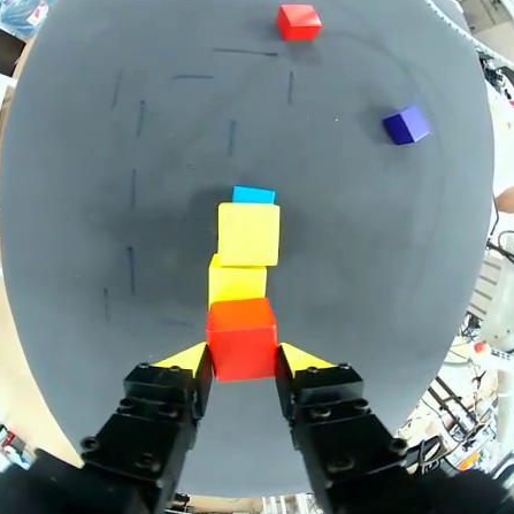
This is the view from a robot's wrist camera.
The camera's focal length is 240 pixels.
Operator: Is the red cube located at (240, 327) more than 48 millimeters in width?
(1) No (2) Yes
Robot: 1
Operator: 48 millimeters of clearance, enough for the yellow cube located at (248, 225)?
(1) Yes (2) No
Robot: 1
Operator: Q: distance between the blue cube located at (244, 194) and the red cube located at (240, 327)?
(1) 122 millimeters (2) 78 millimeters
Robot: 1
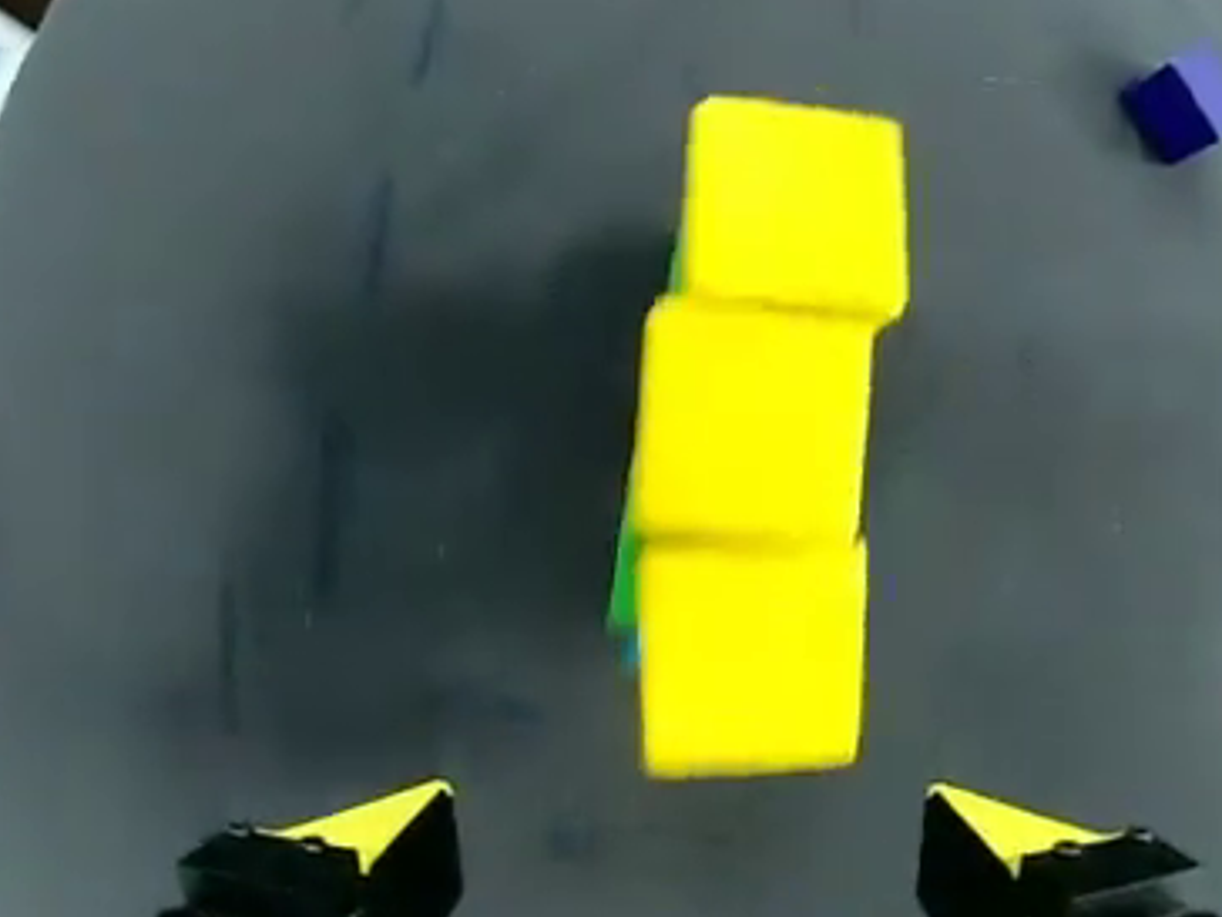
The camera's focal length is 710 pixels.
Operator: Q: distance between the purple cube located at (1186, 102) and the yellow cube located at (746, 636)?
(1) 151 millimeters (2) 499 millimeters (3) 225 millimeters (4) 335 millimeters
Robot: 3
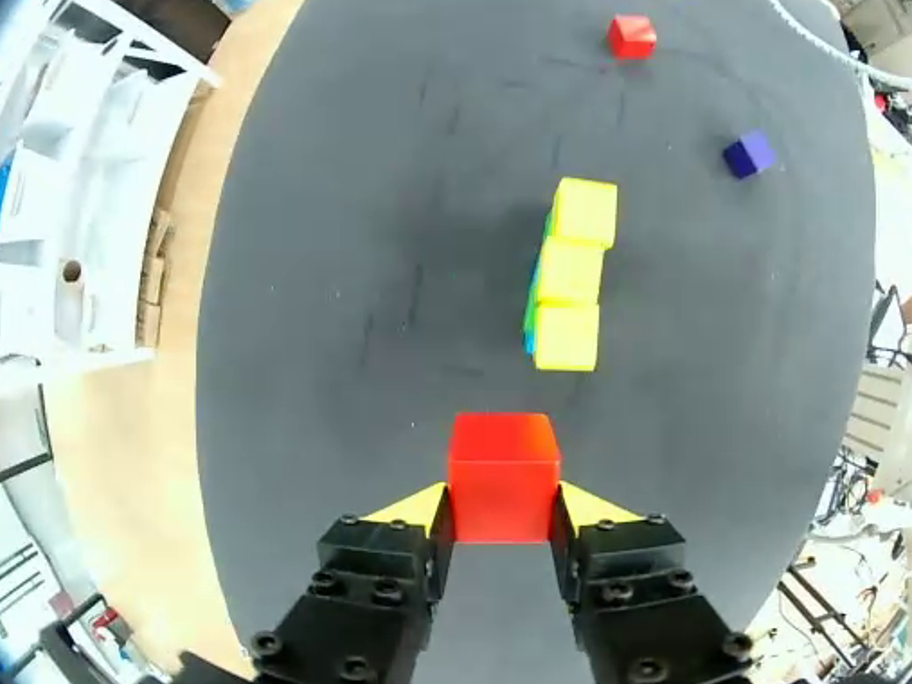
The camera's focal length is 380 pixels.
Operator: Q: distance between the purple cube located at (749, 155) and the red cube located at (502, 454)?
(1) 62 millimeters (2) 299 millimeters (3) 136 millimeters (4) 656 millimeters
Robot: 2
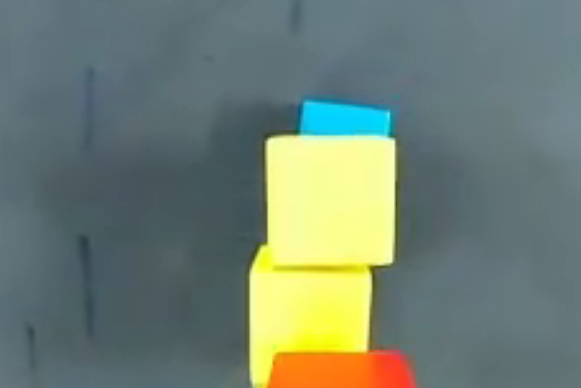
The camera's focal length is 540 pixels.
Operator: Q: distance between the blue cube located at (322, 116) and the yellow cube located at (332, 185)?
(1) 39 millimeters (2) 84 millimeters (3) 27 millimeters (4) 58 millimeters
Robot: 2
